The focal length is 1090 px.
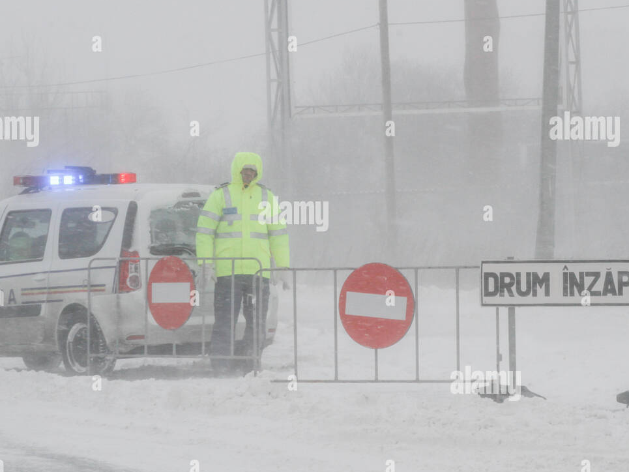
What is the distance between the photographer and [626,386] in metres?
9.46

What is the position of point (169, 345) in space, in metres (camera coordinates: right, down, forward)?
(-1.30, 0.98, 9.80)

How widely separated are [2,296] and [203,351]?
2.04 m

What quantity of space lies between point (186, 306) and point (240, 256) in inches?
25.3

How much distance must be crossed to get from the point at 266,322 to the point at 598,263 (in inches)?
125

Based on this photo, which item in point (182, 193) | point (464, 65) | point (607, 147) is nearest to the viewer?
point (182, 193)

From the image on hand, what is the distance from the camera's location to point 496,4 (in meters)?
38.8

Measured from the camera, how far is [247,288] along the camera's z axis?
9620 millimetres

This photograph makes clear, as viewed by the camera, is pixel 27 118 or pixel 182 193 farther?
pixel 27 118

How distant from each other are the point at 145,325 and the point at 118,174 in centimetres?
164

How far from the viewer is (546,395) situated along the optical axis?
9037mm

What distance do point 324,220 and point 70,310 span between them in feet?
106

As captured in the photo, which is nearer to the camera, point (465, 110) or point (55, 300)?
point (55, 300)

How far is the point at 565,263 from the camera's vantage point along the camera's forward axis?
8224 millimetres

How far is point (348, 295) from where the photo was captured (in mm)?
8871

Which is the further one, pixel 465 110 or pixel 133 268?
pixel 465 110

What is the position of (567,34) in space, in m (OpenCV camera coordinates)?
(6.92, -5.52, 30.15)

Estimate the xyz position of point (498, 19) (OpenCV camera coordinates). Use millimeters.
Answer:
(6560, -7687, 39133)

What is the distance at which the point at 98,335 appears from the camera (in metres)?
9.60

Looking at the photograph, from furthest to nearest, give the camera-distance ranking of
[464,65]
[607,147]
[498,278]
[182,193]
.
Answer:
[607,147], [464,65], [182,193], [498,278]

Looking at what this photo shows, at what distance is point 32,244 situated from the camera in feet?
33.0

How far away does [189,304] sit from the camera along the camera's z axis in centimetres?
939

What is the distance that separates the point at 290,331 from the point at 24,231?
4.68 m
